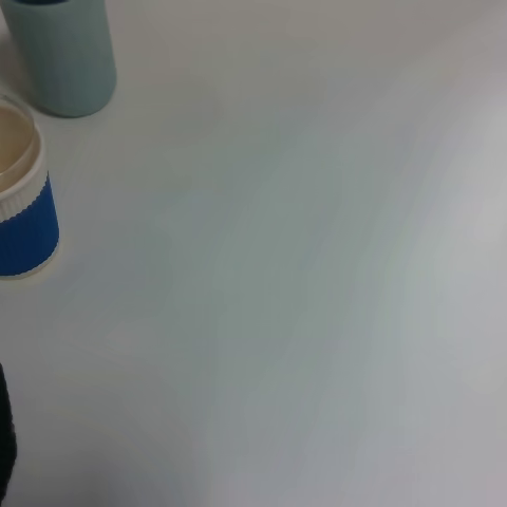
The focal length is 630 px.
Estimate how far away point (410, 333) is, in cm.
37.7
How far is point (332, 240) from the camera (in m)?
0.418
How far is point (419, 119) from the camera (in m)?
0.495
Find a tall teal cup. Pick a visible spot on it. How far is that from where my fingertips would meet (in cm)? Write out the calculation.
Where the fingertips would meet: pixel (282, 420), depth ≈ 12.0 cm
Tall teal cup: pixel (63, 59), depth ≈ 41.5 cm
Ahead = object depth - fingertip depth = 41.5 - 12.0 = 29.5 cm
Right of the fingertips ≈ -13.0 cm
Down from the fingertips ≈ -15.9 cm
Straight-line distance = √(ahead² + right² + down²) = √(29.5² + (-13.0)² + (-15.9)²) = 35.9 cm
